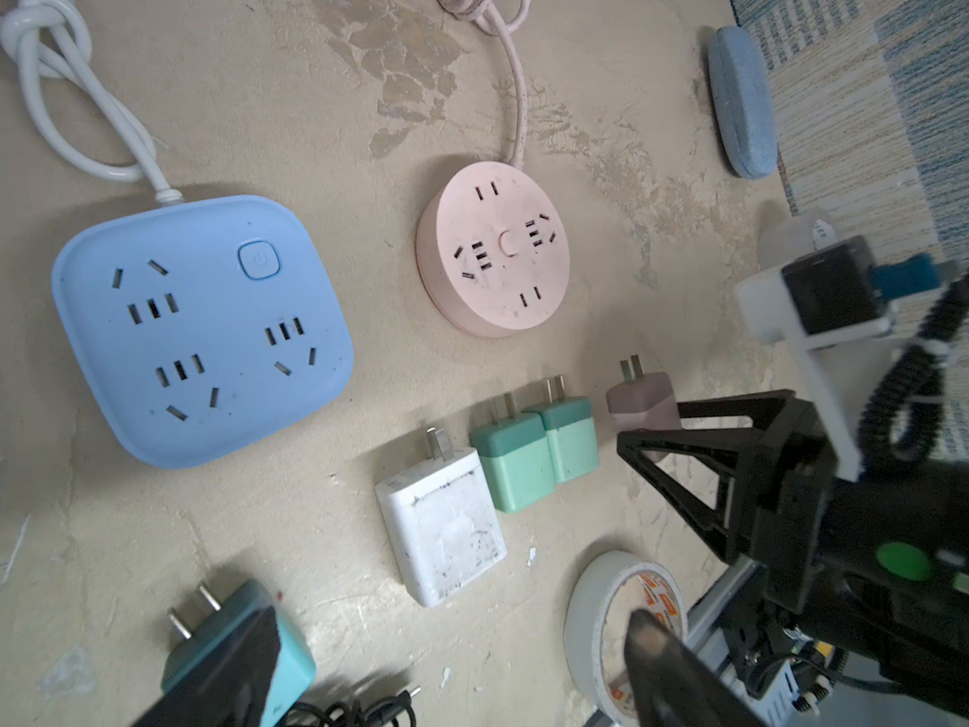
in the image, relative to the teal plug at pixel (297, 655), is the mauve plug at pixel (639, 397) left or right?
Right.
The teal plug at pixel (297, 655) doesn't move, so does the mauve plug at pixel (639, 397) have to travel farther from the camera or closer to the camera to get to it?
Closer.
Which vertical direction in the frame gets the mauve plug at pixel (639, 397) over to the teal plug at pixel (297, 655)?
Down.
